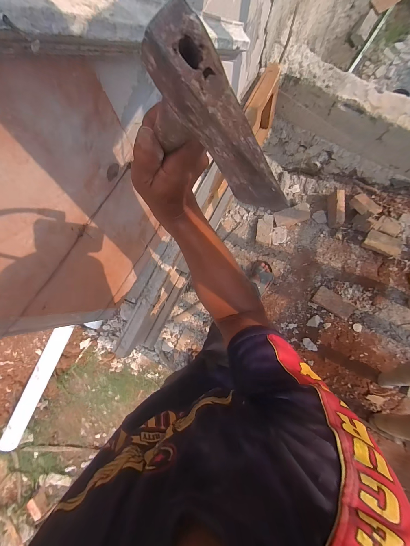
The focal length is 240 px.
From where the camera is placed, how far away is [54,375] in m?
1.376

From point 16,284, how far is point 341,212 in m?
1.246

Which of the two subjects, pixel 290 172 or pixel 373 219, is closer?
pixel 373 219

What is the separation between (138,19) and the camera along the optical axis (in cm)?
25.2

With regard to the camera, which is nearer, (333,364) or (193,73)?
(193,73)

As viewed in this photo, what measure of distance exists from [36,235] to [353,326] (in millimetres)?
1188

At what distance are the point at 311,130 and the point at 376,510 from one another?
4.062 ft

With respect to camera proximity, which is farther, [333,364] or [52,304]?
[333,364]

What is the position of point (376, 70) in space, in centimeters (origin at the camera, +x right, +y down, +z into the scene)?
(113.0, -134.0, 156.6)

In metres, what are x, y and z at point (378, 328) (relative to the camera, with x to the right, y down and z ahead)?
(0.760, 0.245, 1.038)

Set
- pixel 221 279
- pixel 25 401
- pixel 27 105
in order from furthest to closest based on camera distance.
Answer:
pixel 25 401, pixel 221 279, pixel 27 105

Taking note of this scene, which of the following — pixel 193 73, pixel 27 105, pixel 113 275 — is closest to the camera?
pixel 193 73

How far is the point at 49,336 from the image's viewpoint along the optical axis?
1.267m

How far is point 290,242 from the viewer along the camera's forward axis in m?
1.226

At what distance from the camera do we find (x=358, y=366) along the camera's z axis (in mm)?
1004

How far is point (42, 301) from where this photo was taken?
15.98 inches

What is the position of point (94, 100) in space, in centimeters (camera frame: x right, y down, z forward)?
(-13.4, -20.9, 28.8)

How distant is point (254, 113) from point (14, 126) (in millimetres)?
768

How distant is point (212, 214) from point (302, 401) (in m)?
0.885

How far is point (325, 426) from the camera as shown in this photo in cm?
20.8

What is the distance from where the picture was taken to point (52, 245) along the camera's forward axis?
1.165 feet

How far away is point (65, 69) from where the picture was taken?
237mm

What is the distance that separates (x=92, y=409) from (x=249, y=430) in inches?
58.71
